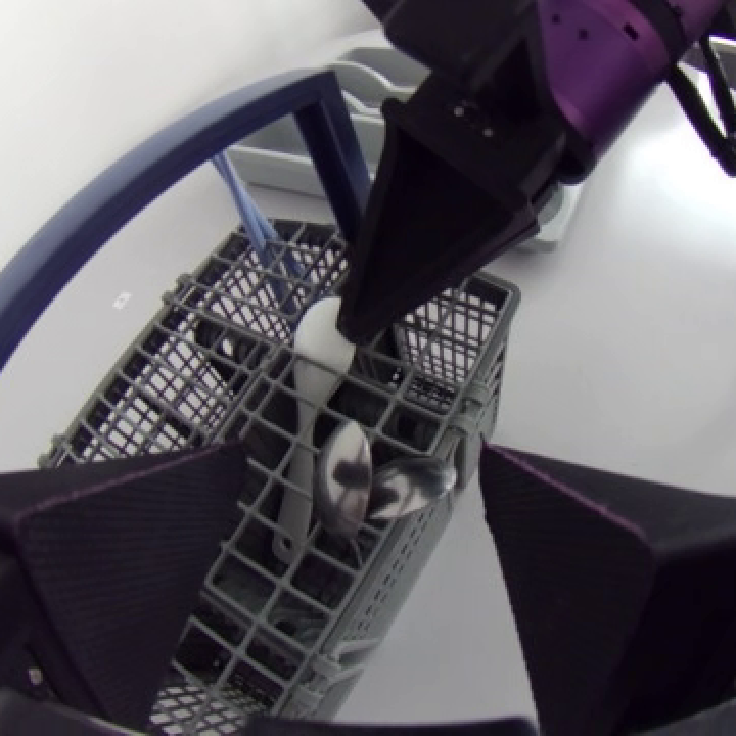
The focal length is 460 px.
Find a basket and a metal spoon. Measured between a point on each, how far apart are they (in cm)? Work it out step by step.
Basket: at (291, 620), depth: about 12.1 cm
Metal spoon: at (414, 481), depth: about 11.5 cm
Difference across the image: about 6.2 cm
Depth difference = 12.1 - 11.5 = 0.6 cm
Distance = sqrt(difference across the image^2 + depth difference^2) = sqrt(6.2^2 + 0.6^2) = 6.2 cm
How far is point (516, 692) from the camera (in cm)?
17.9
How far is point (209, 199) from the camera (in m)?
0.470
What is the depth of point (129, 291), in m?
0.400
